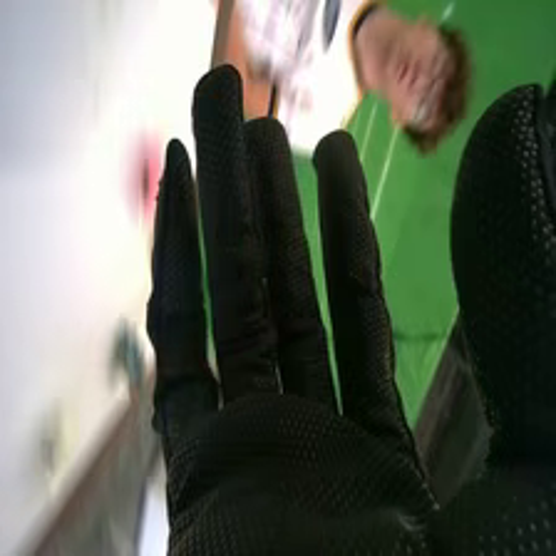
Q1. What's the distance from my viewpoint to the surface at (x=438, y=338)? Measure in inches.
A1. 57.6

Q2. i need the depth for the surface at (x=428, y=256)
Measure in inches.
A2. 56.7

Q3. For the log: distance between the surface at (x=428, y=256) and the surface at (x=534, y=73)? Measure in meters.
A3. 0.614

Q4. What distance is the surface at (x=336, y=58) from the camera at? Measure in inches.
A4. 31.8

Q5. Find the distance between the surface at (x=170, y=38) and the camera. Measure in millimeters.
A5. 290

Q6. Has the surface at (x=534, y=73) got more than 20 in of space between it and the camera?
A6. yes

